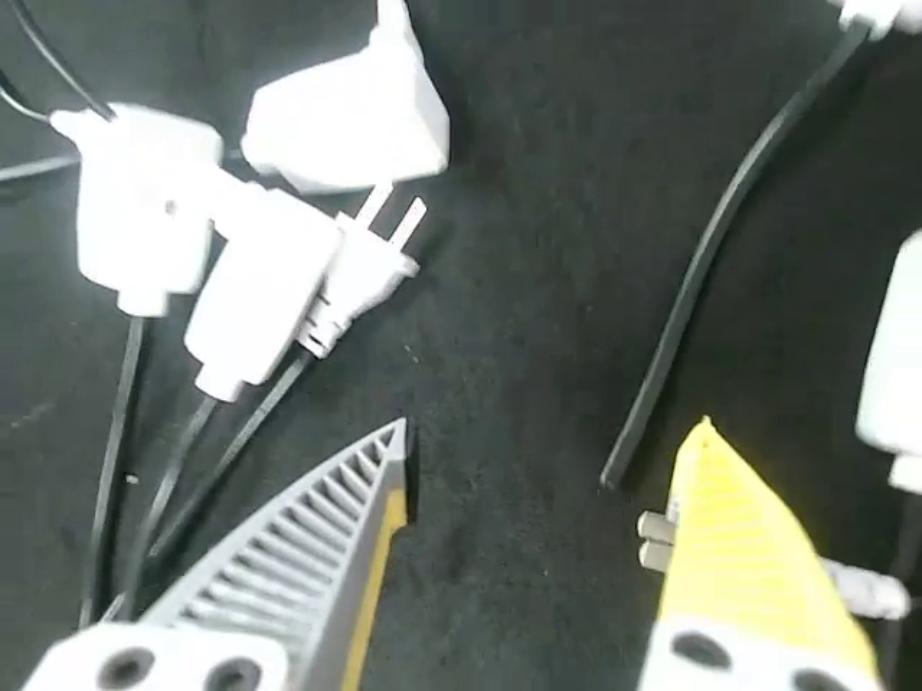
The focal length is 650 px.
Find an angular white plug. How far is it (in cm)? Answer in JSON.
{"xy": [347, 114], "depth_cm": 17.5}
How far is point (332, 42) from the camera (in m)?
0.215
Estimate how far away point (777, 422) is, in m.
0.162
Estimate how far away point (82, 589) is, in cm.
20.4
